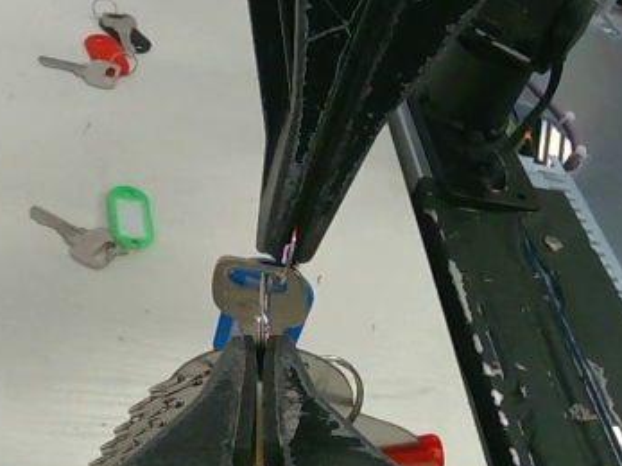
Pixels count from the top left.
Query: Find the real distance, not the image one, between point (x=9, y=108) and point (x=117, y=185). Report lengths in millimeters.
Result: ~87 millimeters
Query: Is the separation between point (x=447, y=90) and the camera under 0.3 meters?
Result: no
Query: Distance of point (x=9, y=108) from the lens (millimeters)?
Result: ~405 millimeters
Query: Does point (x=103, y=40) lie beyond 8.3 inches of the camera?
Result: yes
